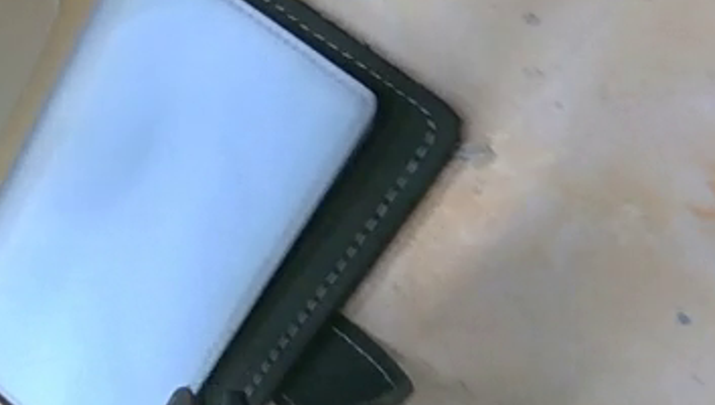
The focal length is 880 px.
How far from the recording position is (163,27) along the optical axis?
159 millimetres

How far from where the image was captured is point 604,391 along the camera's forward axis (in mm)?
147

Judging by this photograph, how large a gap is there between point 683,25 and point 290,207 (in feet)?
0.219

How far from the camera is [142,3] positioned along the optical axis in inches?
6.30

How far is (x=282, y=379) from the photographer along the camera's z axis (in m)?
0.160

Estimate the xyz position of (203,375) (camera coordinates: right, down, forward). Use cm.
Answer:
(-2.9, 3.2, 15.9)

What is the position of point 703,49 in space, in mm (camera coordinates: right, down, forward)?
(51, -22, 141)

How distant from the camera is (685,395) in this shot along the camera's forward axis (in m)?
0.144

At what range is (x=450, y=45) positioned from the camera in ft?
0.497

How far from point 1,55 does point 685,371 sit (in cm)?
12.6

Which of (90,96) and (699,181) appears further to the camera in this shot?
(90,96)

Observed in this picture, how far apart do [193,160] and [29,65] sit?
3.5 centimetres

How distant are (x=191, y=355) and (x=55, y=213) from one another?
0.040 m

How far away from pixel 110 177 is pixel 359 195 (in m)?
0.048

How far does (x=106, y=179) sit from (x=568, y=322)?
8.7 cm

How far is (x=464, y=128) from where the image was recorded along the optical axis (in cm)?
15.1

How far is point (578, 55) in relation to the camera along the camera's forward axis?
146mm

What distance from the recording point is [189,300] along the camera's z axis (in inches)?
6.28

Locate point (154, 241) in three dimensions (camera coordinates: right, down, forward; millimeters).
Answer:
(-38, 7, 161)
